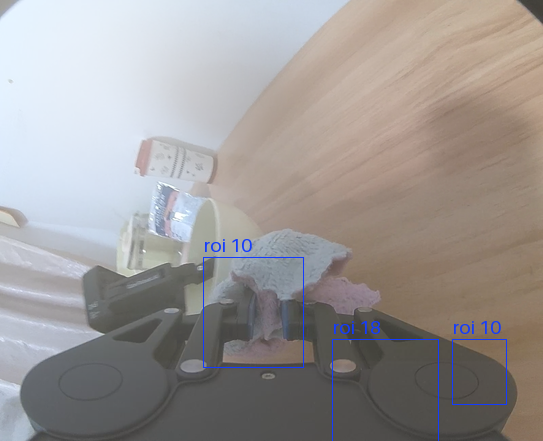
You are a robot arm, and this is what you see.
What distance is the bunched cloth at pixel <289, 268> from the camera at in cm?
about 10.6 centimeters
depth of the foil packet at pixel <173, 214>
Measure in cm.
about 56.3 centimeters
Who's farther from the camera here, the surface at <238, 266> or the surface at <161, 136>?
the surface at <161, 136>
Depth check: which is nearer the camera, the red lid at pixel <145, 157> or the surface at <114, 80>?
the surface at <114, 80>
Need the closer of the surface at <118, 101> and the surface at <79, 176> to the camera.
the surface at <118, 101>
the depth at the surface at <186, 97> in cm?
about 39.3 centimeters
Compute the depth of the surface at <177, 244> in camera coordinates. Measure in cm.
about 67.5 centimeters
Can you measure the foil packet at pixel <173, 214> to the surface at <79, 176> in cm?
about 33.6 centimeters
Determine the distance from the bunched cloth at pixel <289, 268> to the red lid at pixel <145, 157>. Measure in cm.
about 49.0 centimeters
